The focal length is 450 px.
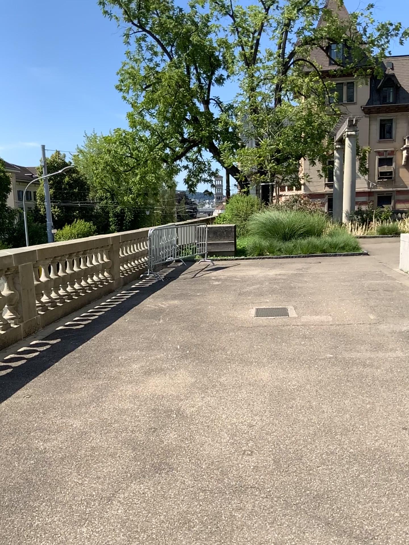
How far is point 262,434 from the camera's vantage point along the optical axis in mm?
2898

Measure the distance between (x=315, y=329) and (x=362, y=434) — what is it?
2.05 meters

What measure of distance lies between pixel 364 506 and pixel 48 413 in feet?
7.46

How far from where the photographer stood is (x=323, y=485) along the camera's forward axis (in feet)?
7.70

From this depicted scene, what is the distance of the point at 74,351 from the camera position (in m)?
4.82

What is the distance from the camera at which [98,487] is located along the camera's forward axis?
2449 millimetres

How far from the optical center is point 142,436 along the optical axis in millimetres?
2979

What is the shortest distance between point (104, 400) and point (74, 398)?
25 centimetres

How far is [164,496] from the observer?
2.34 meters

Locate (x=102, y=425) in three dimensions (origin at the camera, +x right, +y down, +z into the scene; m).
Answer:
(-0.71, 1.11, 3.15)

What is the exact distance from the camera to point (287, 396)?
342 centimetres

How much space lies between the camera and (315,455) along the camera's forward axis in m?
2.62

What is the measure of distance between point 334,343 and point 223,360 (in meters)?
1.11

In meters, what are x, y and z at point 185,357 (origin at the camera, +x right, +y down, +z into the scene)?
(-0.18, 0.89, 4.42)

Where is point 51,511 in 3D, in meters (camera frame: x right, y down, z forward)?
(-0.77, 1.23, 2.29)

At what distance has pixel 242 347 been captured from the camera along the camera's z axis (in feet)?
15.0

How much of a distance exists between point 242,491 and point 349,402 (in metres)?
1.26
